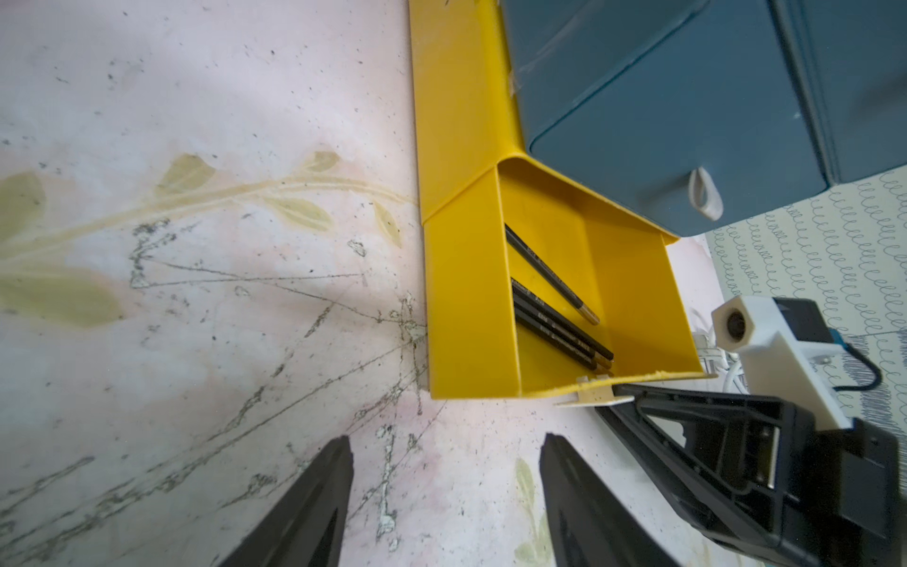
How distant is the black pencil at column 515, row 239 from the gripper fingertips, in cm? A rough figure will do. 16 centimetres
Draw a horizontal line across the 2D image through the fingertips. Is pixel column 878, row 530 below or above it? below
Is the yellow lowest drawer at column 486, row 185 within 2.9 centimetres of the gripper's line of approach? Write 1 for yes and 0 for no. 0
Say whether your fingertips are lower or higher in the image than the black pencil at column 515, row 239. lower
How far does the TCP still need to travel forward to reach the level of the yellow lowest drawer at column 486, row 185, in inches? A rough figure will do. 3 inches
